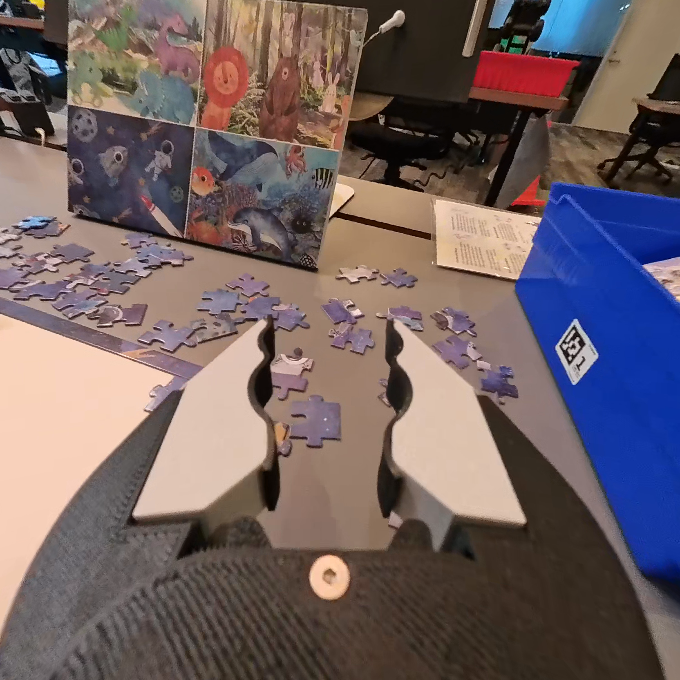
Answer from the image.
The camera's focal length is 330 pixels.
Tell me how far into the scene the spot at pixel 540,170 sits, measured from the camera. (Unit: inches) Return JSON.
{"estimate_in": 69.8}
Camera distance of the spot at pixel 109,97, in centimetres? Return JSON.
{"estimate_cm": 34.4}
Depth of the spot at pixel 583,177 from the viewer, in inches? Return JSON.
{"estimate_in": 136.3}
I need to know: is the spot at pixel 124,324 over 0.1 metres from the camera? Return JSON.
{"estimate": true}
